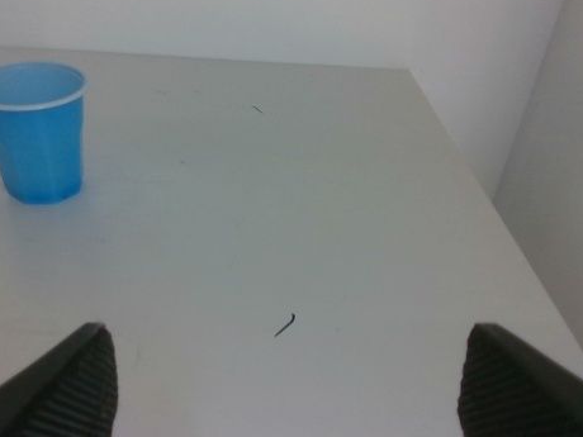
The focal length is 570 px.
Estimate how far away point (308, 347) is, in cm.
28.9
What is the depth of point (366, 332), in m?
0.30
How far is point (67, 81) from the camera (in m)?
0.38
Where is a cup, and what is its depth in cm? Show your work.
Location: (27, 94)
Endpoints: (25, 62), (25, 203)
Apparent size = 203 - 62 = 141 px
Real size ≈ 9.3 cm
Depth = focal length × real size / apparent size = 570 × 9.3 / 141 = 37.6 cm
